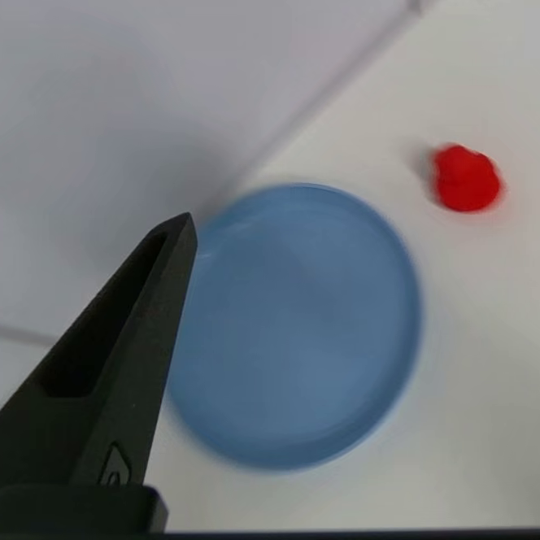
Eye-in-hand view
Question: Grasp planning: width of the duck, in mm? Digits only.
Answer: 49

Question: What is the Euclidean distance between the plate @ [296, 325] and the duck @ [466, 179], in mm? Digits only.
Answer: 159

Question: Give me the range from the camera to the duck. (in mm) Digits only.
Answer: 354

